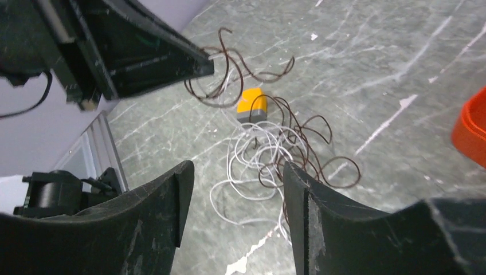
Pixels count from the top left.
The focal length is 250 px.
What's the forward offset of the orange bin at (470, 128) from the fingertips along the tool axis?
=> 0.060 m forward.
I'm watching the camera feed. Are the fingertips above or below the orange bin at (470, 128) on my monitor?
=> The fingertips appear below the orange bin at (470, 128) in the image.
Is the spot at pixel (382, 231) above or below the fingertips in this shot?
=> The spot at pixel (382, 231) appears below the fingertips in the shot.
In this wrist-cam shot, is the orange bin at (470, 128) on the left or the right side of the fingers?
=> The orange bin at (470, 128)? right.
